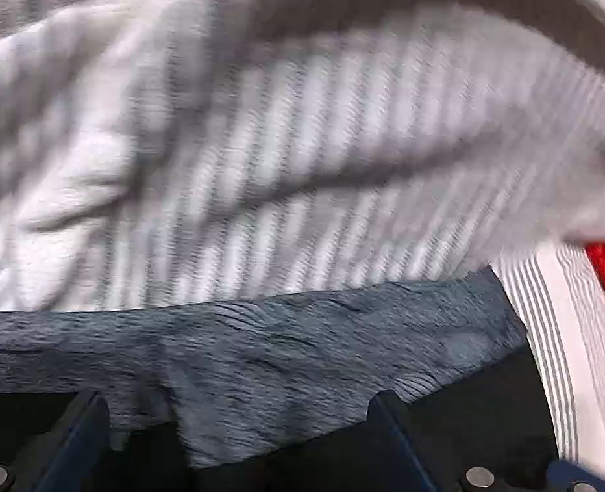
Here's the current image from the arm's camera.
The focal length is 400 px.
(1) Find out if point 35,246 is farther than 7 centimetres from the camera
Solution: yes
(2) how far away is point 68,437 from point 306,60
[centimeters] Tell me briefly.
Solution: Looks like 16.0 centimetres.
(3) Depth of point 8,255 from the viewer (centimeters)? Tell me briefly.
Solution: About 16.1 centimetres from the camera.
(4) i need the depth for point 154,357
[centimeters] Tell me briefly.
Solution: Looks like 14.6 centimetres.
(5) I want to know how far point 68,437 is from the camera. [centimeters] Answer in a sentence.
Solution: It's about 7.5 centimetres away.
(6) Along the optical axis, what's the offset from point 84,351 to point 395,102 (centimeters)? Tell me briefly.
Solution: Roughly 4.0 centimetres.
